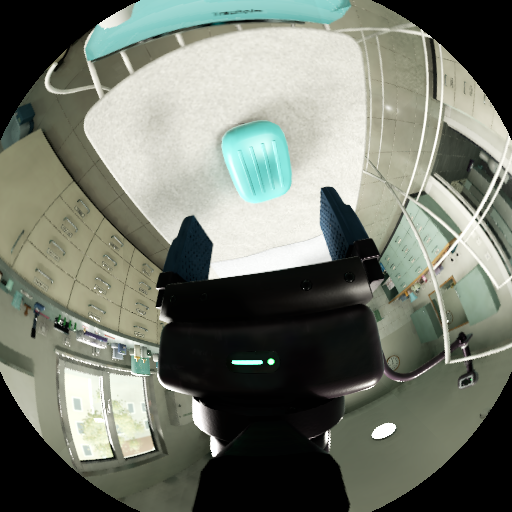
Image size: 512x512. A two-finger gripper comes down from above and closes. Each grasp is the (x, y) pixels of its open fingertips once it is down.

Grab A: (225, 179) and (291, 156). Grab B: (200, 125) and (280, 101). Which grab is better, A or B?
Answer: A

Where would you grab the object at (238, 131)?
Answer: [[220, 171], [290, 149]]

